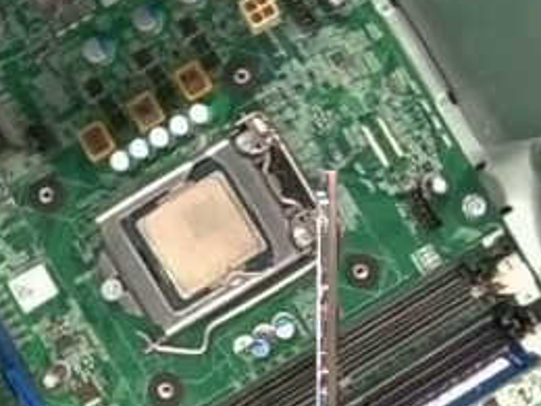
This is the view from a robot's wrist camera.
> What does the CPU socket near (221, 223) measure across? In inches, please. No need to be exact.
2 inches.
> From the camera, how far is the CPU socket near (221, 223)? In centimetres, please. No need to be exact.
27 centimetres.
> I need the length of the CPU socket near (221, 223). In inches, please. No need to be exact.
3 inches.
